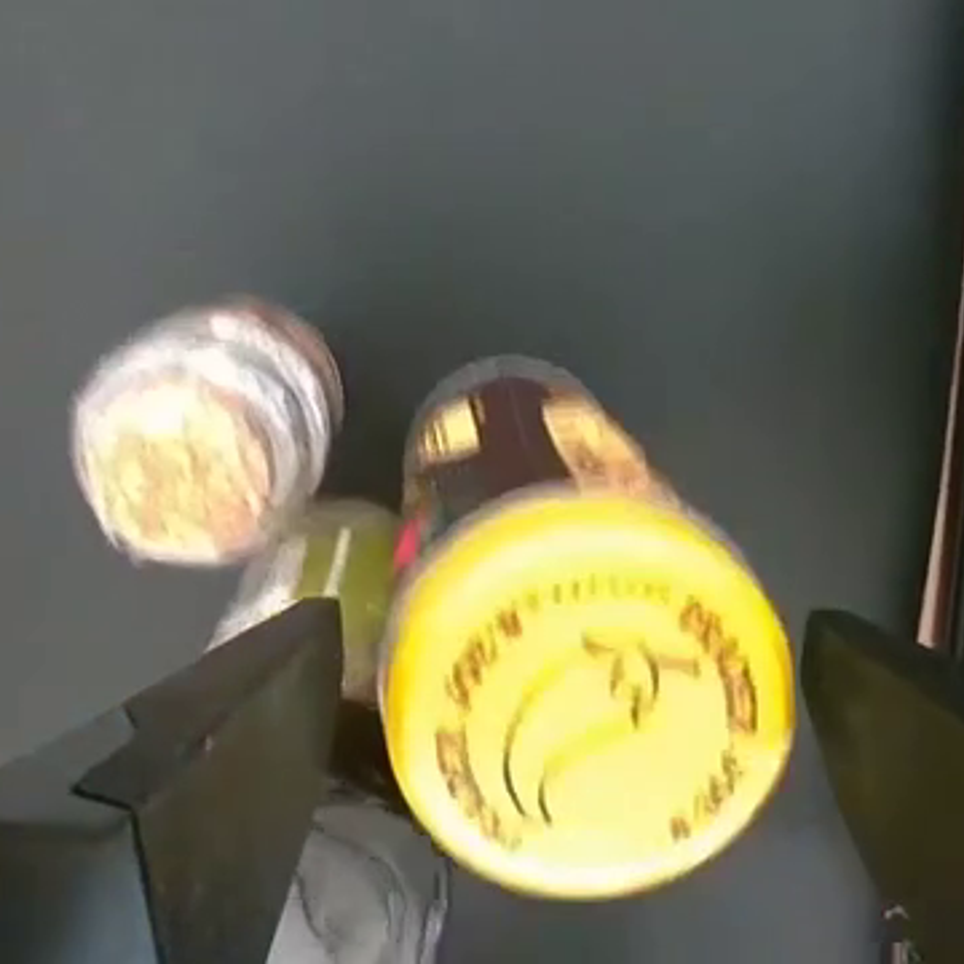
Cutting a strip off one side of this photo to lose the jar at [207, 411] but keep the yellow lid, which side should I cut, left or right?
Left.
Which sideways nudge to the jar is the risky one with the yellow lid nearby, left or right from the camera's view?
Right.
